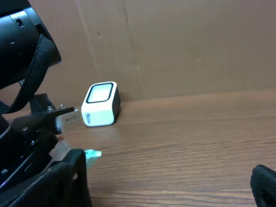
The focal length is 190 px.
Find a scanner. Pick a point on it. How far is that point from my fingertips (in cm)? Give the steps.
Where the fingertips would meet: at (161, 173), depth ≈ 9.5 cm
Scanner: at (101, 105), depth ≈ 51.0 cm
Forward = object depth - fingertip depth = 51.0 - 9.5 = 41.5 cm
Right of the fingertips ≈ -16.2 cm
Down from the fingertips ≈ -3.2 cm
Total distance = √(forward² + right² + down²) = √(41.5² + (-16.2)² + (-3.2)²) = 44.7 cm
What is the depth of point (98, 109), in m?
0.506
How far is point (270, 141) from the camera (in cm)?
37.1
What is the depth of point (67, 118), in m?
0.242
